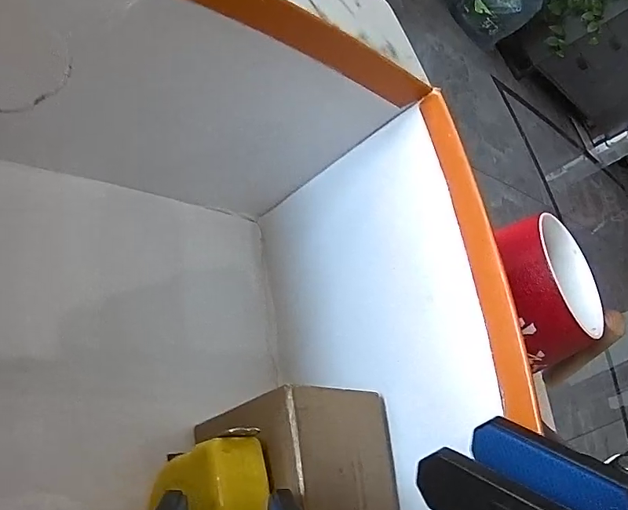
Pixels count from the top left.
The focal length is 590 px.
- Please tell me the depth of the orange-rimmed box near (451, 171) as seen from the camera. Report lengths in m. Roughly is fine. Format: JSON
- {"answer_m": 0.22}
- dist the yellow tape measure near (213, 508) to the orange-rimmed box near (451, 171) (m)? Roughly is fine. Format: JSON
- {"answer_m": 0.15}
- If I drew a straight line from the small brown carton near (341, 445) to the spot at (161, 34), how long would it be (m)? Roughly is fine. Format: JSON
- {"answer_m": 0.15}
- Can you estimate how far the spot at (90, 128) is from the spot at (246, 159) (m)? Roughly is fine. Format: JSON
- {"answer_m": 0.07}
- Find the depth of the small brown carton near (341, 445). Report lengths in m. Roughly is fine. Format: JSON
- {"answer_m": 0.18}
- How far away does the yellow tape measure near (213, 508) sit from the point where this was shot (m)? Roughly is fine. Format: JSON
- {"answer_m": 0.14}
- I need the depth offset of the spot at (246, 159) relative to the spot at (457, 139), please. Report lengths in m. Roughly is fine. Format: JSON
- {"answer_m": 0.03}
